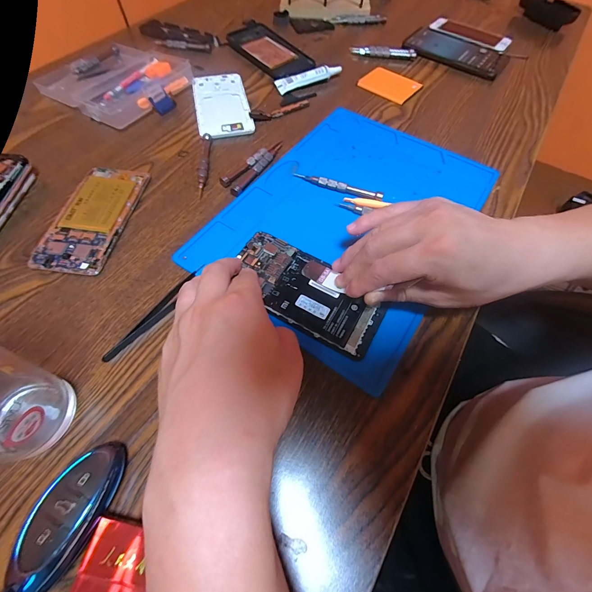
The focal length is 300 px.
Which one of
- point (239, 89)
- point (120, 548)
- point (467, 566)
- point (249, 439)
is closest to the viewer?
point (249, 439)

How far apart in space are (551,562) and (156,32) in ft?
2.786

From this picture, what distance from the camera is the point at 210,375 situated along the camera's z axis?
0.158m

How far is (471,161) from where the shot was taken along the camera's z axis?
0.369 meters

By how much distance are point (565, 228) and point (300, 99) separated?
1.205ft

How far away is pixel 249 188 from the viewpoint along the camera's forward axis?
337 millimetres

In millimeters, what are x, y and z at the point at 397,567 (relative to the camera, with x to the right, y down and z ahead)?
(121, 323, 352)

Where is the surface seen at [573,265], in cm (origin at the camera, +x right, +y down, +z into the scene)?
(21.1, -2.3, 22.5)

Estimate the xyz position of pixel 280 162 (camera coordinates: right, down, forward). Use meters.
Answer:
(-0.019, -0.164, 0.365)

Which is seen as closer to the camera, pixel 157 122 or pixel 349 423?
pixel 349 423

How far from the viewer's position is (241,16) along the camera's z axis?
0.566m

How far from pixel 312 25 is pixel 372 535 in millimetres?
751

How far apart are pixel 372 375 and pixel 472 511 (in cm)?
18.4

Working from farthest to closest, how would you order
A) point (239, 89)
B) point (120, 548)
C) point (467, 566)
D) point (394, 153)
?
point (239, 89) → point (394, 153) → point (467, 566) → point (120, 548)

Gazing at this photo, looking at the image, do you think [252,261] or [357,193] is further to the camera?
[357,193]

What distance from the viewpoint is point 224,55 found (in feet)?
1.642

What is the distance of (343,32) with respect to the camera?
0.554 metres

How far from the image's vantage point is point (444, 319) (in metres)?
0.268

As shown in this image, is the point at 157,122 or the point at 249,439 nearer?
the point at 249,439

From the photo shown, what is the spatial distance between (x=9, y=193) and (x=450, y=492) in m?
0.555

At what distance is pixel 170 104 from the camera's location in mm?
415

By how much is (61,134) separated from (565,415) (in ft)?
2.131

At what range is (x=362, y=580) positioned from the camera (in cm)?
18.4
